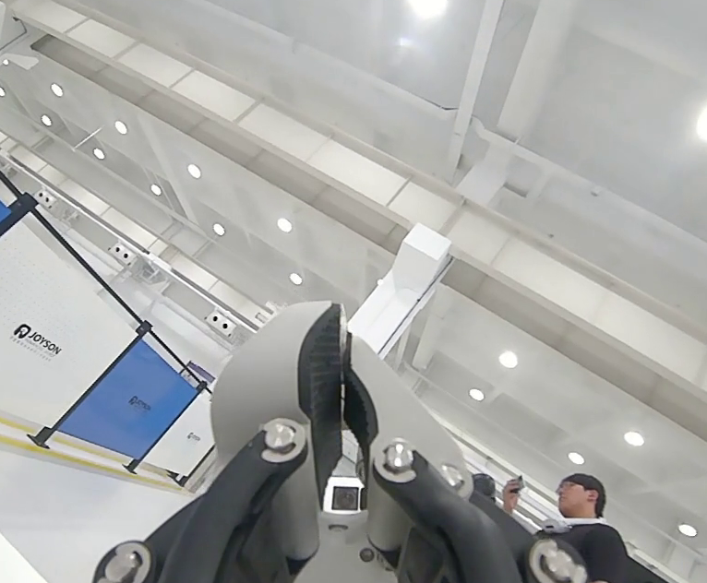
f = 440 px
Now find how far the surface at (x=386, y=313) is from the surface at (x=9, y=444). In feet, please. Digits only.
17.7
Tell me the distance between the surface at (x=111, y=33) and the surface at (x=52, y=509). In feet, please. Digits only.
35.0
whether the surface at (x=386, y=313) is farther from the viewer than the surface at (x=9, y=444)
yes
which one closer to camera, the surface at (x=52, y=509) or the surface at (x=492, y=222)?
surface at (x=52, y=509)
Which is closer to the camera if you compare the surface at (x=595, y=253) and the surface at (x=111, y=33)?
surface at (x=595, y=253)
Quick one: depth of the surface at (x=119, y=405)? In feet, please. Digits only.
11.8
